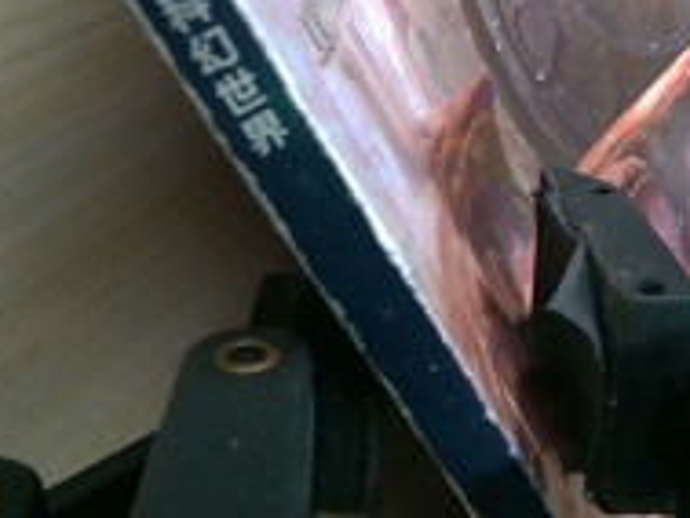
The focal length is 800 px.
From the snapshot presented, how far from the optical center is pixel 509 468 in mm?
76

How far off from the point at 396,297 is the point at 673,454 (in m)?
0.04

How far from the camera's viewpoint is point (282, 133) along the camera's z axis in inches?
2.54

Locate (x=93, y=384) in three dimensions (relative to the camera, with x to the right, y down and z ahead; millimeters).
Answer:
(-39, 20, 129)

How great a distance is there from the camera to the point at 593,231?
0.09 metres

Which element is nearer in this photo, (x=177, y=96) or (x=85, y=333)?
(x=85, y=333)

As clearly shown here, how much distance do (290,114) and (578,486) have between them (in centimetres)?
5.3

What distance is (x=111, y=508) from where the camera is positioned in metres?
0.07

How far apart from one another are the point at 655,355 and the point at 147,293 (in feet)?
0.30

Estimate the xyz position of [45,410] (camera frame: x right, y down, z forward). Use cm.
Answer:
(-4.5, 2.2, 12.4)

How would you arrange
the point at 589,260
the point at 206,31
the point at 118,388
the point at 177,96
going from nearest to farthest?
the point at 206,31 → the point at 589,260 → the point at 118,388 → the point at 177,96

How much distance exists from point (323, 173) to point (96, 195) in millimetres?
93

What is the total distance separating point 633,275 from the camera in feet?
0.26

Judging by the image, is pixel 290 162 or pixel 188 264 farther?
pixel 188 264

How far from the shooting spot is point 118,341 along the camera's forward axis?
13.4 centimetres

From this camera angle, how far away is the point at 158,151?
0.15m

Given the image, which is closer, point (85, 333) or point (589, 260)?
point (589, 260)

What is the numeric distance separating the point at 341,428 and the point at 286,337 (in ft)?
0.04

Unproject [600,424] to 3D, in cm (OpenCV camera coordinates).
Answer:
(2.6, 1.7, 7.9)

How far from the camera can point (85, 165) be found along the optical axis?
0.14m

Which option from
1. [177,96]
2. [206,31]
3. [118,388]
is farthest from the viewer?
[177,96]

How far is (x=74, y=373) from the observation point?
5.06 inches

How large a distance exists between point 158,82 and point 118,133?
0.053ft
